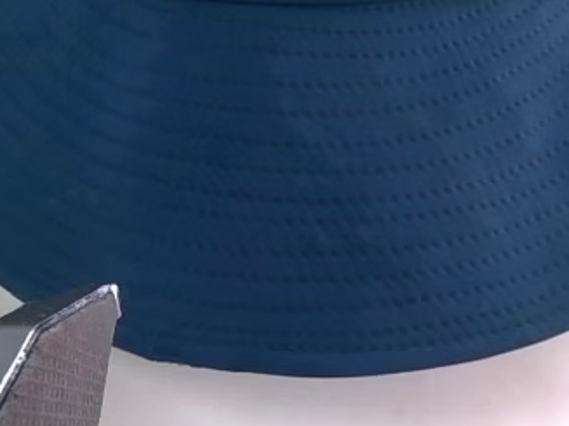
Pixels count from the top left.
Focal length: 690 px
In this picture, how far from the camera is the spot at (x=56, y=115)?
19 cm, roughly.
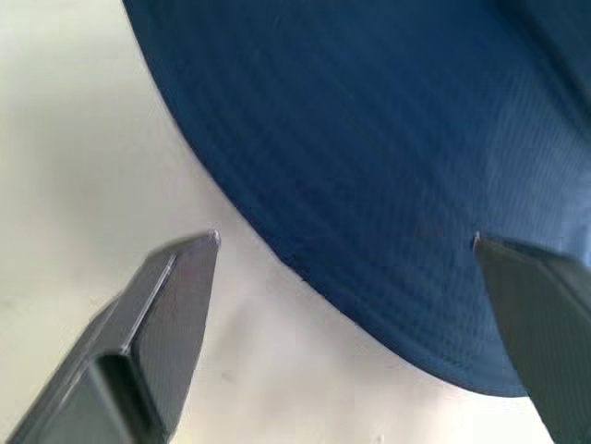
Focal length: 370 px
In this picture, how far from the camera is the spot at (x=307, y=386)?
15 cm, roughly.
